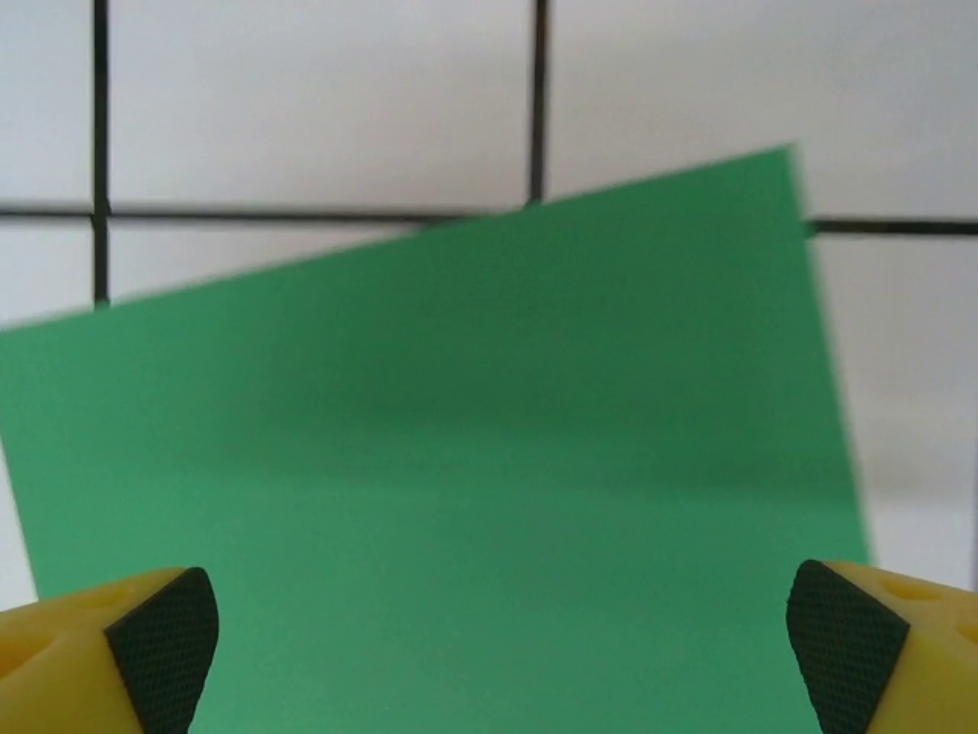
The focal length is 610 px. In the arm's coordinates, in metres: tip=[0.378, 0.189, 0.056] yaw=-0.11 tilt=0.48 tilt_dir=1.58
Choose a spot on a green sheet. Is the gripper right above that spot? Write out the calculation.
Green sheet: at (500, 474)
Spot straight below the gripper: (512, 530)
Offset right in the picture ≈ -0.002 m
Offset up in the picture ≈ 0.013 m
Picture right, in the arm's axes = (cos(yaw), sin(yaw)) = (cos(-0.11), sin(-0.11)) = (0.994, -0.110)
Picture up, in the arm's axes = (-sin(yaw), cos(yaw)) = (0.110, 0.994)
Move = offset right × picture right + offset up × picture up = -0.002 × (0.994, -0.110) + 0.013 × (0.110, 0.994) = (-0.001, 0.013) m
New position = tip + move = (0.378, 0.189) + (-0.001, 0.013) = (0.377, 0.202) m
Distance to move = √((-0.001)² + 0.013²) = 0.013 m
Lined up (within 0.02 m)? 0.013 < 0.02, so yes
